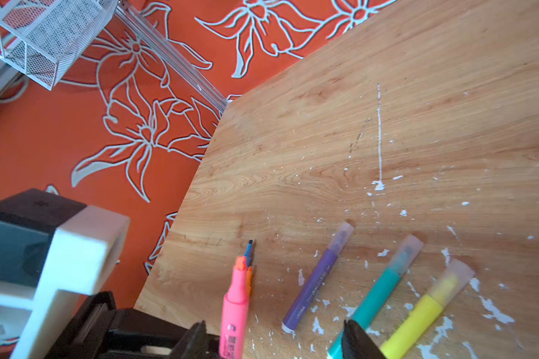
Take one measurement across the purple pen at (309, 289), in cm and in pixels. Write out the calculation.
Real span: about 13.3 cm
Edge pixels: (285, 331), (348, 223)
Span in the image = sqrt((348 - 285)^2 + (331 - 223)^2) = 125 px
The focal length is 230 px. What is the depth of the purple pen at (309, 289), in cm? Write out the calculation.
Distance = focal length * real span / span in the image = 230 * 13.3 / 125 = 24.5 cm
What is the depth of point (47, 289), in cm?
9.9
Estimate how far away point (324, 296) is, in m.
0.257
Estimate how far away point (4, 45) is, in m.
0.474
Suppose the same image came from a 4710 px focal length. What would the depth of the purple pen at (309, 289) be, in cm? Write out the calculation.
Distance = focal length * real span / span in the image = 4710 * 13.3 / 125 = 501.1 cm
